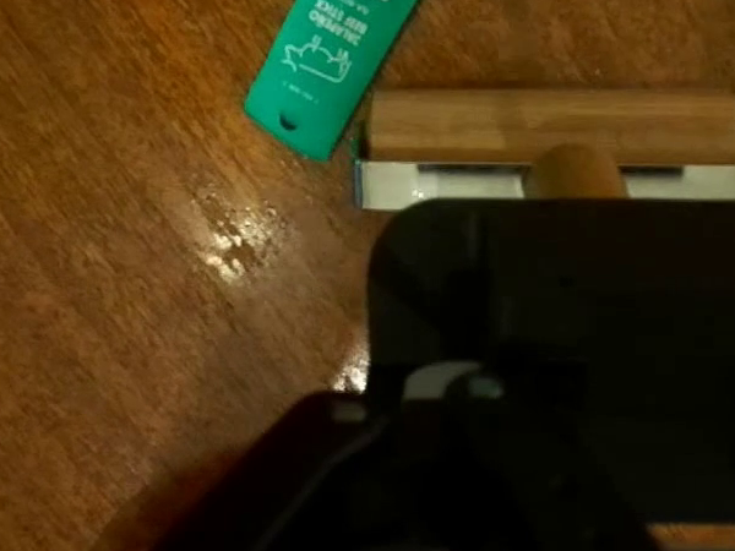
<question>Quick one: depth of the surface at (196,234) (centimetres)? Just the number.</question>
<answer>32.3</answer>
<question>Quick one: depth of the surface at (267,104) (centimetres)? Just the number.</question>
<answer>30.6</answer>
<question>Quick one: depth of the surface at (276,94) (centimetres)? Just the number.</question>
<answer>30.5</answer>
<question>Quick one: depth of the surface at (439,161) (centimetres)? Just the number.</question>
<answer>23.9</answer>
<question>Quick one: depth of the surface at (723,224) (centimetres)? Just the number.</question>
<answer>14.6</answer>
